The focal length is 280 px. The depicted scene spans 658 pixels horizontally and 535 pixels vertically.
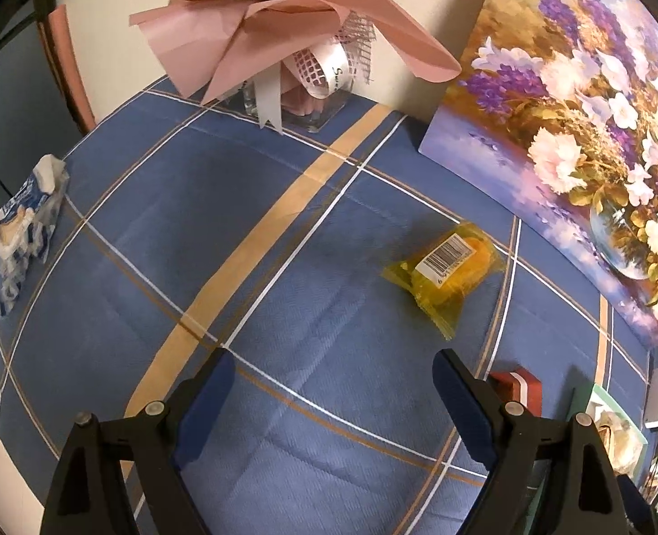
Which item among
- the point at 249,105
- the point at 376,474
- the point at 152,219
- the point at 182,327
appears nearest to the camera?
the point at 376,474

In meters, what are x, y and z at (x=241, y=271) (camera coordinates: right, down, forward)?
(-0.072, 0.003, 0.220)

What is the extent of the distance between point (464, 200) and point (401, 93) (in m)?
0.18

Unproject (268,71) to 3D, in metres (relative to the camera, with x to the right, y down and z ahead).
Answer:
(-0.057, -0.183, 0.207)

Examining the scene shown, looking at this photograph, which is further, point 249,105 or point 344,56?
point 249,105

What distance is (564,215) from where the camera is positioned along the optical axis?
0.810 ft

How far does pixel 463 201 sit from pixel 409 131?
0.417ft

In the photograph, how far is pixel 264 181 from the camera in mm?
264

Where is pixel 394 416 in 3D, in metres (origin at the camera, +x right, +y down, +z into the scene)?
(0.049, 0.112, 0.183)

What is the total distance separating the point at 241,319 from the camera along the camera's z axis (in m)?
0.20

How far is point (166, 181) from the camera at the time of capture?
0.834 feet

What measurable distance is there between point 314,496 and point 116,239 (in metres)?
0.29

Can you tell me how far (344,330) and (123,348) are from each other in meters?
0.19

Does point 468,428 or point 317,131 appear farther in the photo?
point 317,131

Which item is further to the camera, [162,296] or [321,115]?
[321,115]

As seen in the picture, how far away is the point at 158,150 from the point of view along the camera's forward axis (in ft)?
0.90

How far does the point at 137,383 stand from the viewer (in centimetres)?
16.8

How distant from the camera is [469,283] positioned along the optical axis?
0.660 feet

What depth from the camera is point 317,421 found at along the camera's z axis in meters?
0.18

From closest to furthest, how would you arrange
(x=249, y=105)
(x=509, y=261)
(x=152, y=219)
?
(x=152, y=219) < (x=509, y=261) < (x=249, y=105)

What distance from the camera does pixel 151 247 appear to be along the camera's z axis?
21.9 centimetres

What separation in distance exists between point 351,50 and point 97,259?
31.0 centimetres

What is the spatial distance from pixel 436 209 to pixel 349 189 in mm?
96
